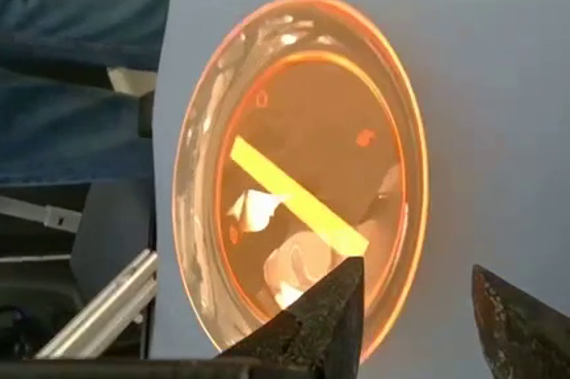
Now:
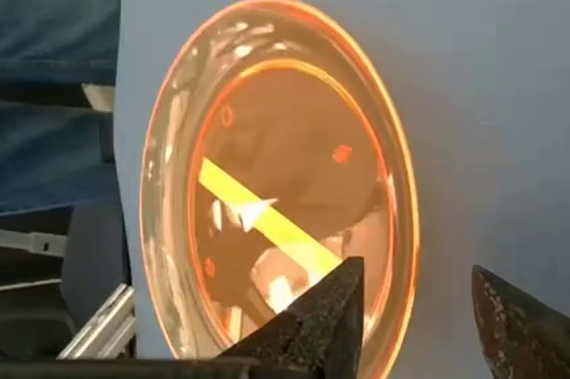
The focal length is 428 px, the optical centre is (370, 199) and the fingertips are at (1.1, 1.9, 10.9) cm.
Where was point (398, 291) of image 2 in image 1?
[400, 273]
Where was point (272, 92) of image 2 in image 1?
[308, 81]
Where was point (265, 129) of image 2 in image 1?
[298, 113]
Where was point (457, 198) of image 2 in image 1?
[464, 192]
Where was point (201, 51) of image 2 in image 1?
[249, 37]
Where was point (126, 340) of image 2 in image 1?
[144, 304]
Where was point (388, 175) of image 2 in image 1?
[404, 163]
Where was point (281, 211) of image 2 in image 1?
[307, 189]
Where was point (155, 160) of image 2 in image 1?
[194, 130]
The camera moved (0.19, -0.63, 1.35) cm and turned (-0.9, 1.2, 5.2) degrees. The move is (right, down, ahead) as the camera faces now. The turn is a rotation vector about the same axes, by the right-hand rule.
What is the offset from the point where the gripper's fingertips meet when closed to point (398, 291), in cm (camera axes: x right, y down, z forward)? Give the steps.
Same point in image 1: (400, 273)
Lens distortion: small
With the camera's turn undone = (400, 273) rotated by (0.9, -1.2, -5.2) degrees = (397, 263)
Shift in y = 263 - 291 = -28 px
Pixels from centre = 263 - 199 = 64 px
Depth = (focal length × move down - pixels from centre × move ahead) / shift = (428 × (-0.63) - 64 × 1.35) / (-28) = (-269.64 - 86.4) / (-28) = -356.04 / (-28) = 12.7 cm
Right of the camera = (x - centre x) × depth / focal length = (398 - 370) × 12.7 / 428 = 0.8 cm
Down from the camera = (y - centre y) × depth / focal length = (291 - 199) × 12.7 / 428 = 2.7 cm
Offset = (right, down, depth) - fingertips = (0.8, 2.7, 12.7) - (1.1, 1.9, 10.9) = (-0.3, 0.8, 1.8) cm
Between the fingers? maybe
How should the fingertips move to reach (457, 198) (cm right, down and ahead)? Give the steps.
Same point in image 1: (464, 192)
Lens distortion: small
With the camera's turn undone = (464, 192) rotated by (0.9, -1.2, -5.2) degrees = (453, 177)
Shift in y = 177 - 198 = -21 px
Pixels from centre = 177 - 199 = -22 px
Depth = (focal length × move down - pixels from centre × move ahead) / shift = (428 × (-0.63) - (-22) × 1.35) / (-21) = (-269.64 - (-29.7)) / (-21) = -239.94 / (-21) = 11.4 cm
Right of the camera = (x - centre x) × depth / focal length = (457 - 370) × 11.4 / 428 = 2.3 cm
Down from the camera = (y - centre y) × depth / focal length = (198 - 199) × 11.4 / 428 = 0.0 cm
Offset = (right, down, depth) - fingertips = (2.3, 0.0, 11.4) - (1.1, 1.9, 10.9) = (1.2, -1.9, 0.5) cm
Between the fingers? maybe
